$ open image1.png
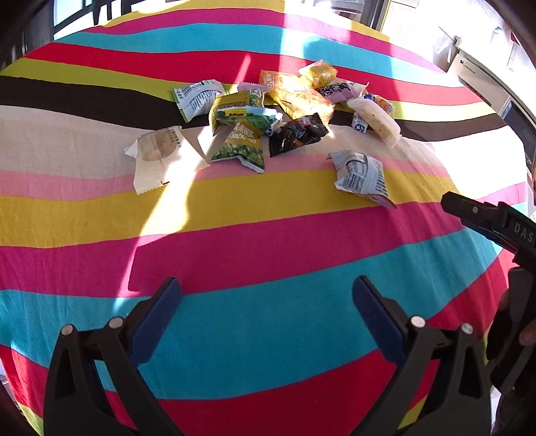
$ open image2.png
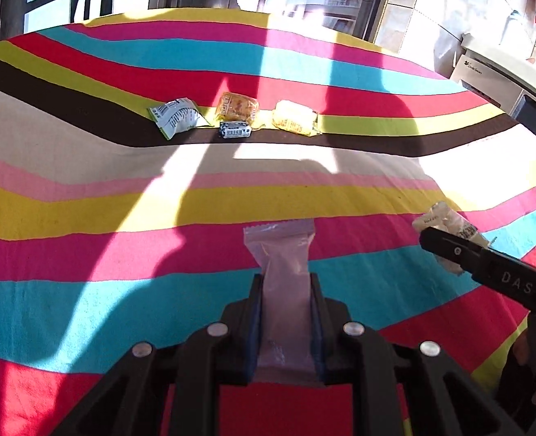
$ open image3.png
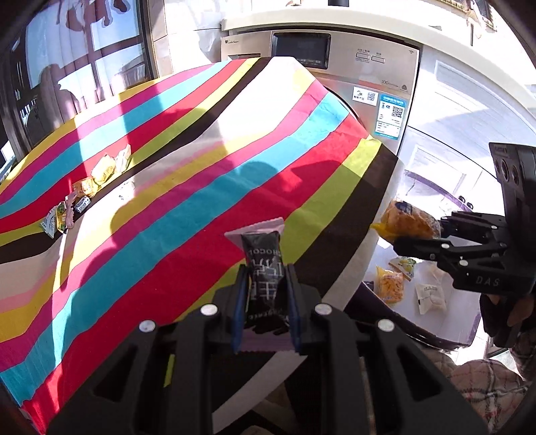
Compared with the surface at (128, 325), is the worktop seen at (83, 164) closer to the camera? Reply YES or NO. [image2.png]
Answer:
NO
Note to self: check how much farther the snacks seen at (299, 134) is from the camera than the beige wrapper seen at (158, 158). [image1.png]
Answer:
about 3cm
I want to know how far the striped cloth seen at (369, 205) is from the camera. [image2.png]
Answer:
about 24cm
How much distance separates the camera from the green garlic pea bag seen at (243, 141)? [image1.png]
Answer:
about 16cm
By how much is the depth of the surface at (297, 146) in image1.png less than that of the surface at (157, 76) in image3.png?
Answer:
34cm
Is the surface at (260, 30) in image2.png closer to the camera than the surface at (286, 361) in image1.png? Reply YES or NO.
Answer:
NO
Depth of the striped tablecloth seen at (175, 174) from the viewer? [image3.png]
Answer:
about 33cm
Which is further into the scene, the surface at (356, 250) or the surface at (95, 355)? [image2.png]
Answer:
the surface at (356, 250)
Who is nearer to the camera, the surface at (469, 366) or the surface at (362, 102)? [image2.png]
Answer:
the surface at (469, 366)
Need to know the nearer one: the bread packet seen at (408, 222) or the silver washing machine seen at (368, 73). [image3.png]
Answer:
the bread packet
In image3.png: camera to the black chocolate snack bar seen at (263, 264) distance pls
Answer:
about 11cm
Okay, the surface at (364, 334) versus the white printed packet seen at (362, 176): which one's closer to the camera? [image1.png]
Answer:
the surface at (364, 334)
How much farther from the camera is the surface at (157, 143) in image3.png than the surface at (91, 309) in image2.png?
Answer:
28cm
